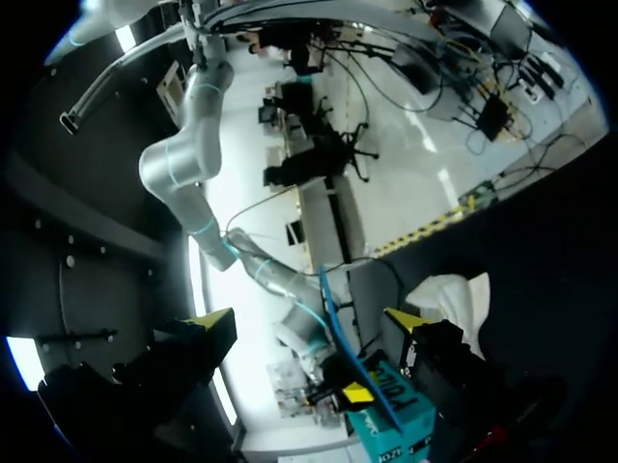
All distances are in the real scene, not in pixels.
* **the spot at (414,148) to the spot at (253,367) straight line:** 3.62 m
* **the spot at (257,368) distance from lens:** 2.78 m
* **dist the spot at (182,287) to the spot at (445,219):** 3.35 m
* **farthest of the spot at (332,202) and the spot at (182,287):** the spot at (332,202)
* **far object the spot at (445,219) vs the spot at (253,367):** the spot at (253,367)
* **the spot at (257,368)–the spot at (386,208) distance:** 3.07 m
* **the spot at (414,148) z-depth:** 1.27 m
